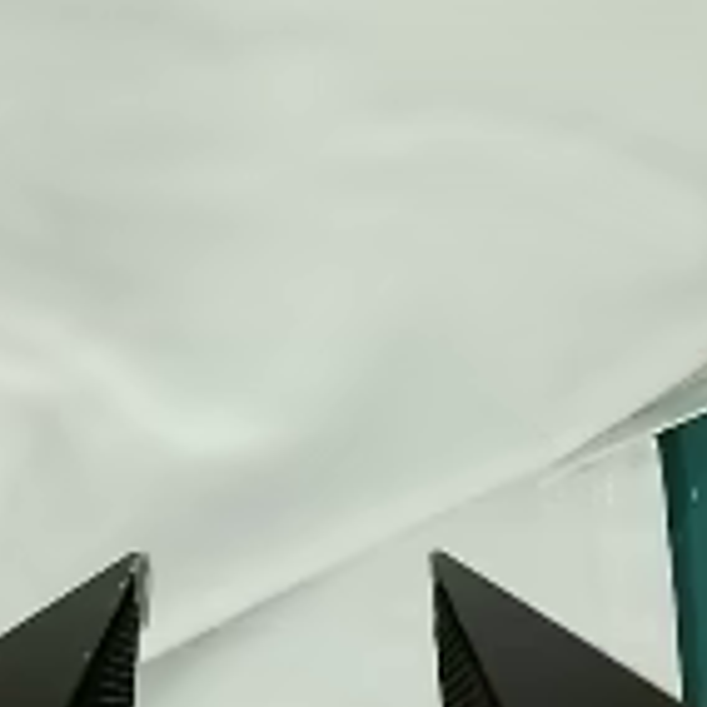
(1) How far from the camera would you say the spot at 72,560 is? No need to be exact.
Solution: Around 14 inches.
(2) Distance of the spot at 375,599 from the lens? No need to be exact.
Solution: About 13 inches.
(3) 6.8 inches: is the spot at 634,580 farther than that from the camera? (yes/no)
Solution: yes
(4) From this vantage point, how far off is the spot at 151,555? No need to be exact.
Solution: 13 inches.
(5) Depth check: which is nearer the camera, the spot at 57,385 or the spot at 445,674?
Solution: It's the spot at 445,674.
